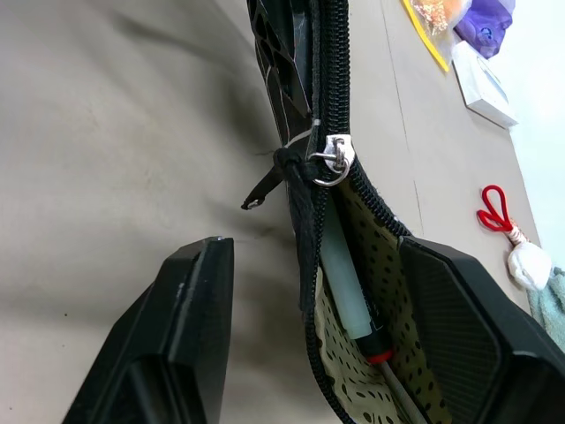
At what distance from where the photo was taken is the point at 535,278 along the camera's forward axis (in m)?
0.423

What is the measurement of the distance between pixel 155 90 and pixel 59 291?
0.363 feet

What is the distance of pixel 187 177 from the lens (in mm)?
183

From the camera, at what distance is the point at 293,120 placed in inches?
4.87

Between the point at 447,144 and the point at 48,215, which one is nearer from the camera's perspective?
the point at 48,215

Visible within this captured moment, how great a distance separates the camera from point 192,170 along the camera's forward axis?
18.6 centimetres

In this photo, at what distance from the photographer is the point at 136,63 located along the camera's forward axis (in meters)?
0.183

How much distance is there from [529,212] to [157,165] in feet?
2.108

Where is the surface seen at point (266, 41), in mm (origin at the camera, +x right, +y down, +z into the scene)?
(-5, -64, 130)

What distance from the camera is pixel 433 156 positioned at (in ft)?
1.322

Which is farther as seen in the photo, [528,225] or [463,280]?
[528,225]

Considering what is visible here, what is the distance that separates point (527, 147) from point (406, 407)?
2.130 feet

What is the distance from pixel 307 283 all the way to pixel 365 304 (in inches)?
1.69

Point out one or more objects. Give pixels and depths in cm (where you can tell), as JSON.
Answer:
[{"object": "zipper pull cord", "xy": [300, 190]}, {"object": "highlighter", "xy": [340, 275], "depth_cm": 13.7}, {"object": "red marker", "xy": [378, 347], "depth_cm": 13.8}]

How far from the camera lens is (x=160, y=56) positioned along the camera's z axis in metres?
0.193

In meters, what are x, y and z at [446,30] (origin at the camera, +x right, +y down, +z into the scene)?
(0.276, -0.300, 0.573)

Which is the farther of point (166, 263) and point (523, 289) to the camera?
point (523, 289)

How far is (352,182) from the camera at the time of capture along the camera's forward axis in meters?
0.109
